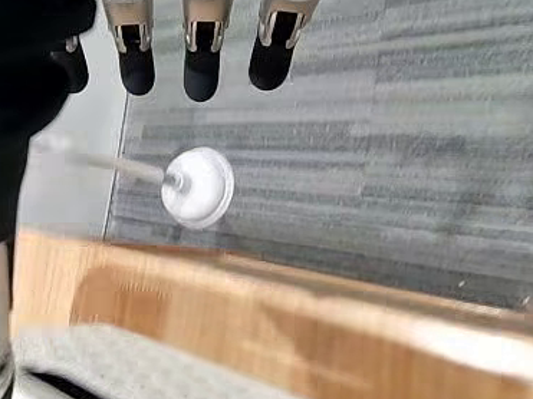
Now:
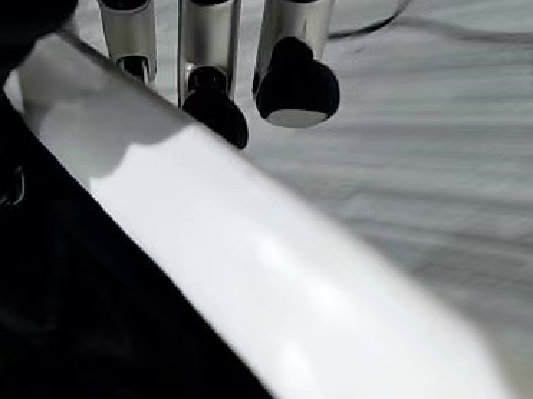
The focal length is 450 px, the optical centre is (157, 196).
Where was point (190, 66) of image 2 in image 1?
moved
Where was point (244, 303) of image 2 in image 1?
moved
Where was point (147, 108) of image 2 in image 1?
moved
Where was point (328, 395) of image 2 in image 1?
moved
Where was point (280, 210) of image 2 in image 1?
moved
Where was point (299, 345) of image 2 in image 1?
moved
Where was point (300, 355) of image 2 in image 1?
moved
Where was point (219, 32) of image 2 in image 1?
moved
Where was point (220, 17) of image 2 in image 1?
moved
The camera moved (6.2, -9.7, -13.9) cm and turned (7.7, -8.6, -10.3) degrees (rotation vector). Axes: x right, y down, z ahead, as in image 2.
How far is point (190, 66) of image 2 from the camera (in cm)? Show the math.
In image 1: it moved, so can't triangulate
Estimated depth ≈ 14.6 cm
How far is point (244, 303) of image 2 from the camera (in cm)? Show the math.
In image 1: it moved, so can't triangulate
Estimated depth ≈ 7.4 cm
